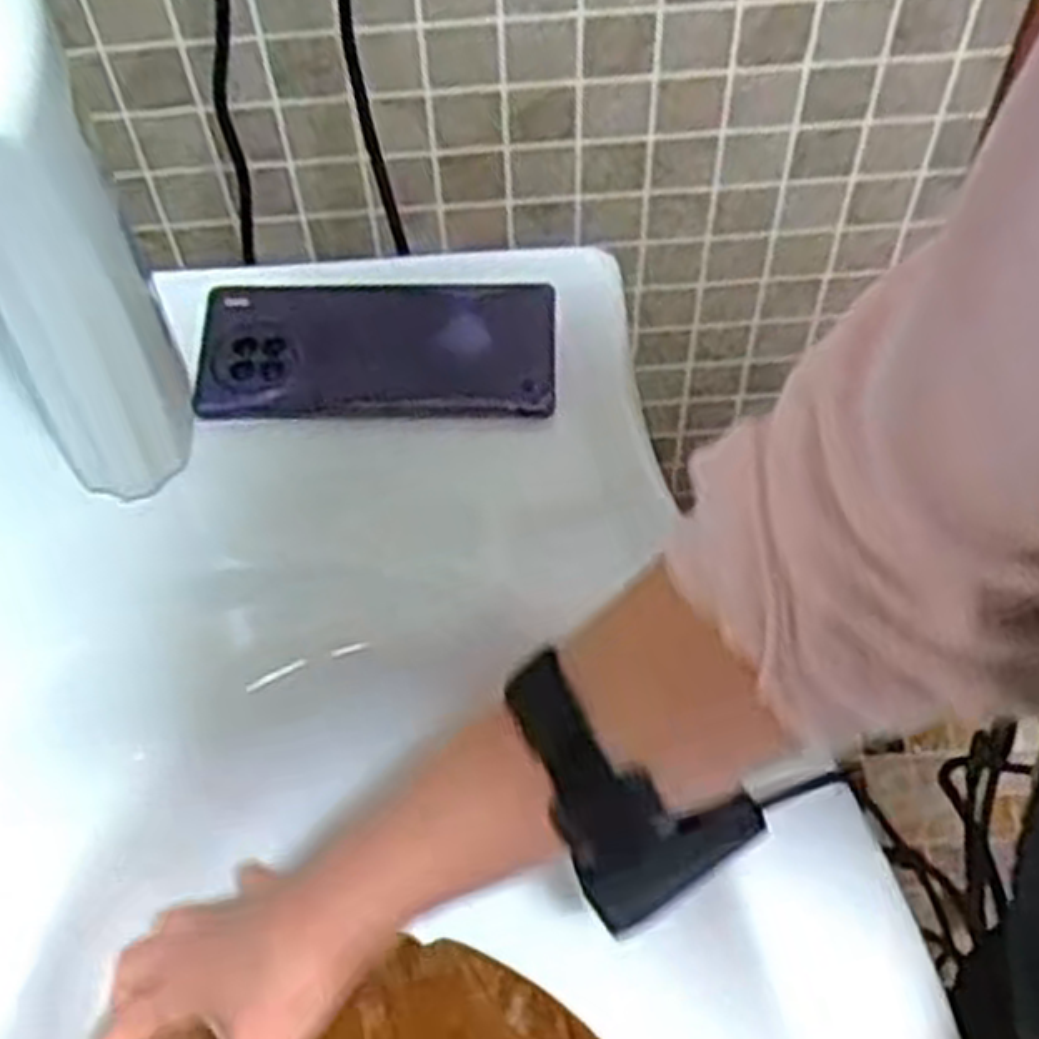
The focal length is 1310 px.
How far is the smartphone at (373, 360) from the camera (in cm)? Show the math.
Edges: (199, 351), (554, 349)
True span across the line of sight ≈ 16.6 cm
Apparent span = √((554 − 199)² + (351 − 349)²) = 355 px
Depth = focal length × true span ÷ apparent span = 1310 × 16.6 ÷ 355 = 61.3 cm
